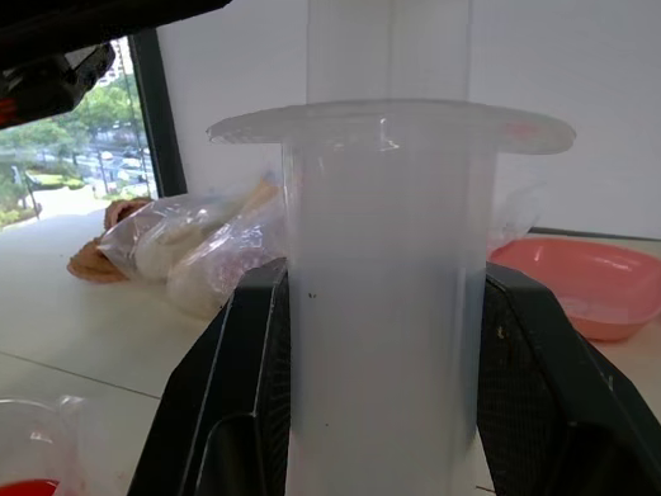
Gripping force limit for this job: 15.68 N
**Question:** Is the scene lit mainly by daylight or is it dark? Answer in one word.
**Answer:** Daylight

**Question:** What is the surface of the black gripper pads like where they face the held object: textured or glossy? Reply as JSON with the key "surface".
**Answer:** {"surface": "textured"}

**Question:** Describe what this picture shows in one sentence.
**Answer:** A black gripper holds a translucent plastic cylinder with a wide flange, like a large syringe, above a white surface with clear plastic bags, a pinkish-red bowl and a window behind it.

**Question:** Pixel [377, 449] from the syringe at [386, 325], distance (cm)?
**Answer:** Roughly 2.3 centimetres

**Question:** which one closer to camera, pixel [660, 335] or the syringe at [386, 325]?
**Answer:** The syringe at [386, 325]

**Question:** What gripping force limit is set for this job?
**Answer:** 15.68 N

